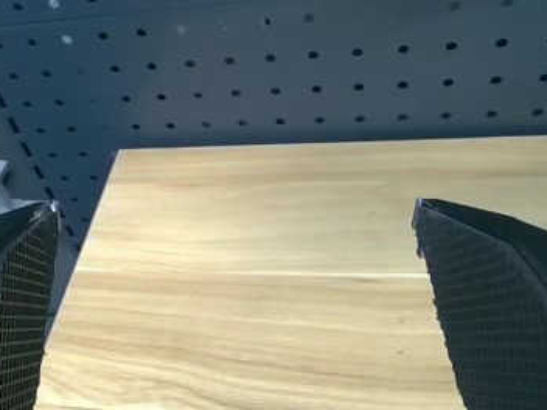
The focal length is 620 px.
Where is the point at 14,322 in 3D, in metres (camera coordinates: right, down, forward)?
(-0.033, 0.015, 0.076)

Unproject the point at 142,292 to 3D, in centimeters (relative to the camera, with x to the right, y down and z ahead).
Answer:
(-7.4, 5.0, 34.4)

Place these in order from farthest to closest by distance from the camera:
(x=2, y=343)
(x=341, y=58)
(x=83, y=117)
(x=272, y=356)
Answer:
(x=83, y=117), (x=341, y=58), (x=272, y=356), (x=2, y=343)

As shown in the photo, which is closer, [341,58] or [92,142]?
[341,58]

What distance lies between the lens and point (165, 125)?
1.352 ft

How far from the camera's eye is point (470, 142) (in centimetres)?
38.6

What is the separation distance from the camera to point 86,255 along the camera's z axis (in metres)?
0.368

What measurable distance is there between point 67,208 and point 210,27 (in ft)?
0.744

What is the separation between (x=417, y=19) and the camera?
0.333 metres

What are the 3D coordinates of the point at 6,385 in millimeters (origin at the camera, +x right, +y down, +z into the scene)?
(-33, 23, 73)

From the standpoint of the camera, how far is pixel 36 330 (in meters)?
0.087

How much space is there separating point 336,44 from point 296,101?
1.92 inches

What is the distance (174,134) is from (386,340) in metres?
0.197

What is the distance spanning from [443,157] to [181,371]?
19.8 centimetres

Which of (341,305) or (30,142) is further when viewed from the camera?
(30,142)

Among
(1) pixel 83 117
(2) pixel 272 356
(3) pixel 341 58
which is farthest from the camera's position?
(1) pixel 83 117

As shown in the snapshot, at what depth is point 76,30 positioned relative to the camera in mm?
360

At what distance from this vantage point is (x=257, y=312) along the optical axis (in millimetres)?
328

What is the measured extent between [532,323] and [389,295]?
25.2cm

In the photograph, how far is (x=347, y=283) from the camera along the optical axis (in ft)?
1.092

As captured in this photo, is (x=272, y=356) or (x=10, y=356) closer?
(x=10, y=356)

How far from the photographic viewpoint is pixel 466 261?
0.304 feet

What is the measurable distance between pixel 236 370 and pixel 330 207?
0.112m
